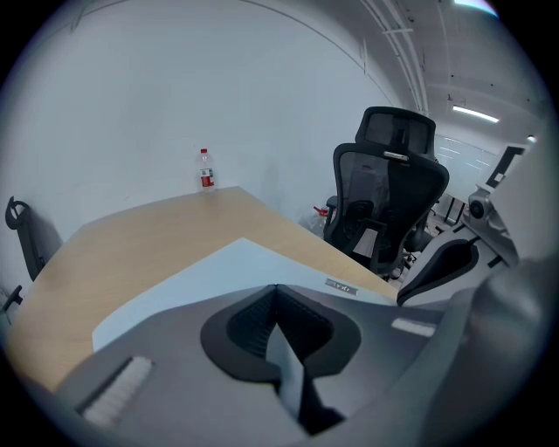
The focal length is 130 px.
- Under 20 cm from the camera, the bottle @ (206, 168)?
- no
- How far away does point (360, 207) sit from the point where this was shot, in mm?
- 641 mm
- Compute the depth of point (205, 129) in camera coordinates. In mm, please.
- 557 mm
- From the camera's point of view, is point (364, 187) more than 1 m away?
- no
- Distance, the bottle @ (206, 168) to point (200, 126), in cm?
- 23.7 cm
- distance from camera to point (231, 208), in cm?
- 47.3 cm
